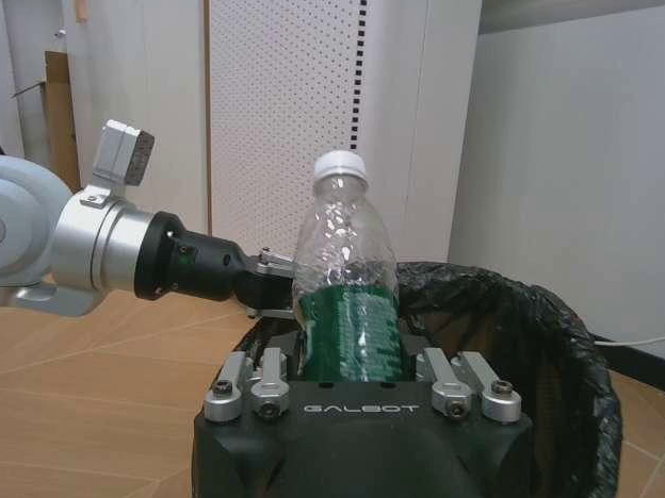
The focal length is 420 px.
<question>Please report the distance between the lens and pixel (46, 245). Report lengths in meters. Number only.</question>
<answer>0.282</answer>
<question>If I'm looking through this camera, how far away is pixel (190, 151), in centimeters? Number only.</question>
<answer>113.8</answer>
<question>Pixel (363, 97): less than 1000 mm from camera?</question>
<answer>Yes</answer>
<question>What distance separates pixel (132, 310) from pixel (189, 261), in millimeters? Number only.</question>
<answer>783</answer>
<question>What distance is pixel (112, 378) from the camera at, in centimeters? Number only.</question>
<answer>73.3</answer>
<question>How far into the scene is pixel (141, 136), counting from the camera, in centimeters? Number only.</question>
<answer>30.1</answer>
